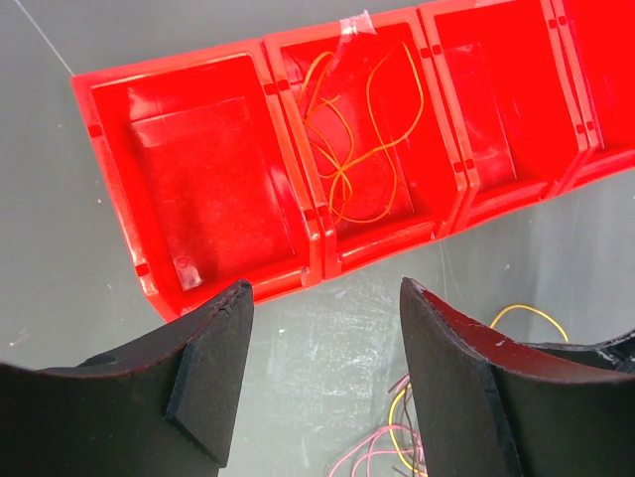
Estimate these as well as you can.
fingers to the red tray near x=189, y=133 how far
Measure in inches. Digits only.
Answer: 9.1
